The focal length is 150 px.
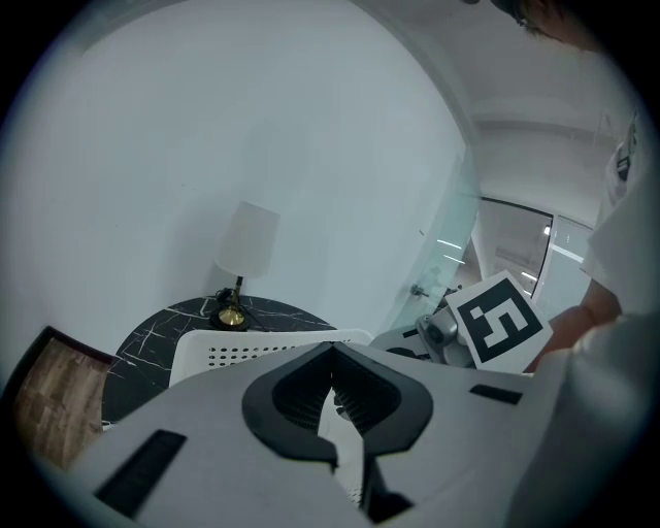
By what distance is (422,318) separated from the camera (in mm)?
142

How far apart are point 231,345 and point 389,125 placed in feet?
3.47

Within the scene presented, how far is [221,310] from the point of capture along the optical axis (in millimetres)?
431

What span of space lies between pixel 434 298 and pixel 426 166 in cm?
126.0

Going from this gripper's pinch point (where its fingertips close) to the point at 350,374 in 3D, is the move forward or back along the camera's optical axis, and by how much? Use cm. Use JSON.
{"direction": "back", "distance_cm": 2.6}

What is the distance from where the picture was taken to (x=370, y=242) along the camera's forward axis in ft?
2.79

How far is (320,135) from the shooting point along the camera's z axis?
20.37 inches

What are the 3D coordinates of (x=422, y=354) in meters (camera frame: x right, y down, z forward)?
(0.087, 0.084, 0.123)

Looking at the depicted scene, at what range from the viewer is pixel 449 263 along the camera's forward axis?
1.36 metres

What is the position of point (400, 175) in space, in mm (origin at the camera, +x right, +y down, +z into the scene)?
(402, -518, 778)

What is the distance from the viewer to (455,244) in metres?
1.31

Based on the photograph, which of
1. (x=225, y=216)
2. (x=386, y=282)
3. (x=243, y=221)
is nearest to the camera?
(x=243, y=221)

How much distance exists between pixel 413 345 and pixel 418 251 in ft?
3.72

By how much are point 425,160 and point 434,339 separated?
117.0 cm

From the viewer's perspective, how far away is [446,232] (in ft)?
3.88

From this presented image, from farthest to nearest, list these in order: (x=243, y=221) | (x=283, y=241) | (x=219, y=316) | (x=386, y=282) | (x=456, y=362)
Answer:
(x=386, y=282) → (x=283, y=241) → (x=219, y=316) → (x=243, y=221) → (x=456, y=362)

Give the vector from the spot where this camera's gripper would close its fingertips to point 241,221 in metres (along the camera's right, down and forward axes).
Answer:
(-0.225, -0.162, 0.232)

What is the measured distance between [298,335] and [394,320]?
3.933 feet

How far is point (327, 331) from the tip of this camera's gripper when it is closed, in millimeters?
198

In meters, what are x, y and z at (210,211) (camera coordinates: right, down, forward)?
(-0.420, -0.189, 0.450)

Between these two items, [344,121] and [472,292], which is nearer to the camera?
[472,292]

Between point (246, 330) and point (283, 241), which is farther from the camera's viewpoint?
point (283, 241)

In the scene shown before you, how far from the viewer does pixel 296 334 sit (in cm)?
24.5

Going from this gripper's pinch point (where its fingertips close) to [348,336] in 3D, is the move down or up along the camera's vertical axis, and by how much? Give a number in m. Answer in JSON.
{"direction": "down", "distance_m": 0.106}

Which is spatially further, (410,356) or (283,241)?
(283,241)

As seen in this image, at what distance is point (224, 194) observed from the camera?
0.45m

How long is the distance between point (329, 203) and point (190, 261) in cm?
61.0
